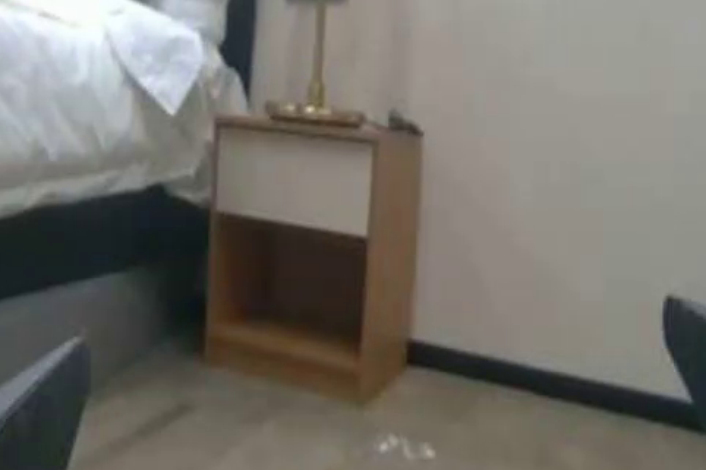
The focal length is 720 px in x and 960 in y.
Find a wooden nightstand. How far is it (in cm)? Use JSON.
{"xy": [315, 217], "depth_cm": 153.1}
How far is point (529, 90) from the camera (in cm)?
165.8
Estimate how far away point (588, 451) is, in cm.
143.0
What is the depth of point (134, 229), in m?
1.527
